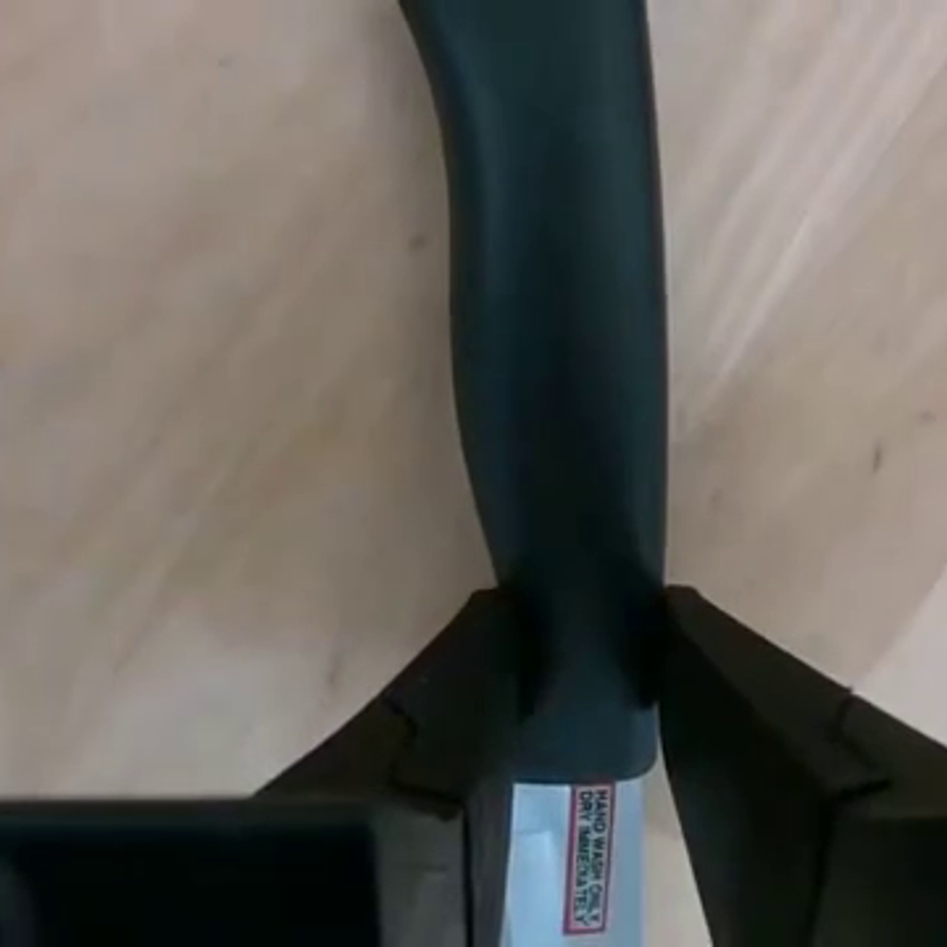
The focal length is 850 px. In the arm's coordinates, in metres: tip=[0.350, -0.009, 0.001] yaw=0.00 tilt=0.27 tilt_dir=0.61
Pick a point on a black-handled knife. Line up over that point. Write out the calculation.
Black-handled knife: pixel (556, 314)
Spot straight below the gripper: (577, 620)
Offset right in the picture ≈ -0.006 m
Offset up in the picture ≈ 0.039 m
Picture right, in the arm's axes = (cos(yaw), sin(yaw)) = (cos(0.00), sin(0.00)) = (1.000, 0.000)
Picture up, in the arm's axes = (-sin(yaw), cos(yaw)) = (0.000, 1.000)
Move = offset right × picture right + offset up × picture up = -0.006 × (1.000, 0.000) + 0.039 × (0.000, 1.000) = (-0.006, 0.039) m
New position = tip + move = (0.350, -0.009) + (-0.006, 0.039) = (0.344, 0.030) m
Length of the move = √((-0.006)² + 0.039²) = 0.039 m
Lined up to begin with (within 0.02 m)? 0.039 ≥ 0.02, so no
